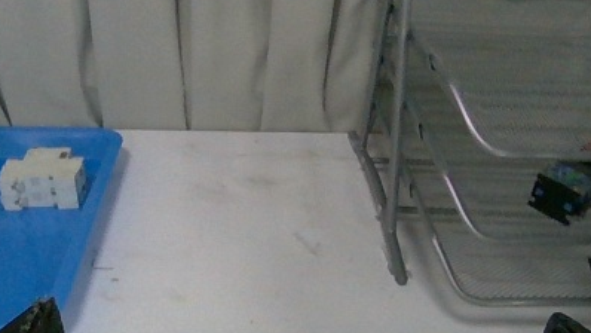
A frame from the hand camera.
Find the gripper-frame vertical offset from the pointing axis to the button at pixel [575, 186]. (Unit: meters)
0.126m down
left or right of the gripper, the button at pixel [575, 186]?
Right
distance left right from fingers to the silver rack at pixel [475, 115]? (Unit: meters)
0.142m right
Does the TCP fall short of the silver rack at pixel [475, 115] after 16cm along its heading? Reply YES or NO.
YES
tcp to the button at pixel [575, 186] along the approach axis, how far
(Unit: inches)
About 10.1in
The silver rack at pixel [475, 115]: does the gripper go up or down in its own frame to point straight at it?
Down
